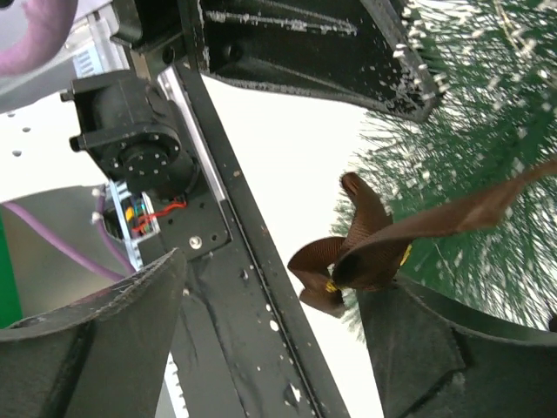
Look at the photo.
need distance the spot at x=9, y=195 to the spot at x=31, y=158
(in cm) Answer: 5.0 cm
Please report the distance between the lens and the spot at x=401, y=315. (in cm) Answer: 9.7 cm
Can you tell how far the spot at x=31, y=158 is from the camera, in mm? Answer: 251 mm
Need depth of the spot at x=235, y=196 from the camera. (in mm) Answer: 381 mm
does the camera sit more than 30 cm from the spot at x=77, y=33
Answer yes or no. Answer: yes
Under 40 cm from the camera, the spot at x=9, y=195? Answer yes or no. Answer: yes
